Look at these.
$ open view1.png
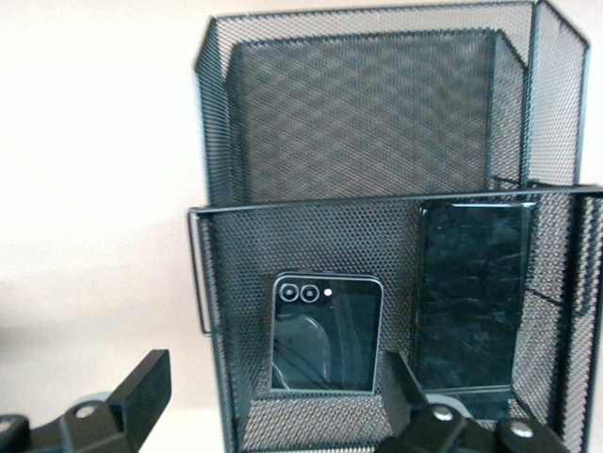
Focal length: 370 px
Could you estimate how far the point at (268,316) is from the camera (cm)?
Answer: 25.4 cm
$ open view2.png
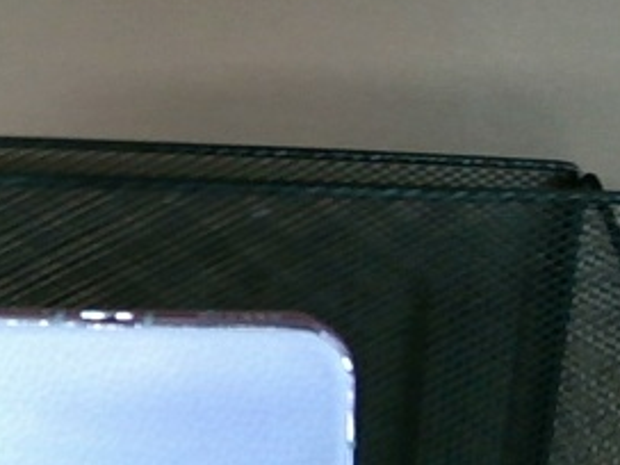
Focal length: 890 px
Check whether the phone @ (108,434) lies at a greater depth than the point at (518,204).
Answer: nope
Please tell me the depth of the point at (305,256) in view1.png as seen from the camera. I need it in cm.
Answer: 24.3 cm
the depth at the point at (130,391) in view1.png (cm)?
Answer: 11.7 cm
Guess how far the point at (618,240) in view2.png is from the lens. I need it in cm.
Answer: 27.8 cm
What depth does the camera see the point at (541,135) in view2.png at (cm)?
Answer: 30.1 cm
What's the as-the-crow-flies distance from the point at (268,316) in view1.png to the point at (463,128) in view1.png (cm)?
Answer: 25.7 cm
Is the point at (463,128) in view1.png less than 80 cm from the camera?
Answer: yep
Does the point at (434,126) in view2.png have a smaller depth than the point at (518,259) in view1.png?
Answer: nope
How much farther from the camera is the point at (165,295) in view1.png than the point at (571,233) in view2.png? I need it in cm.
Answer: 8.0 cm
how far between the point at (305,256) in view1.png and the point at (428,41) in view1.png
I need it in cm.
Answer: 24.1 cm
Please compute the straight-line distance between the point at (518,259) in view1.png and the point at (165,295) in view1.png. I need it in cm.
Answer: 32.9 cm
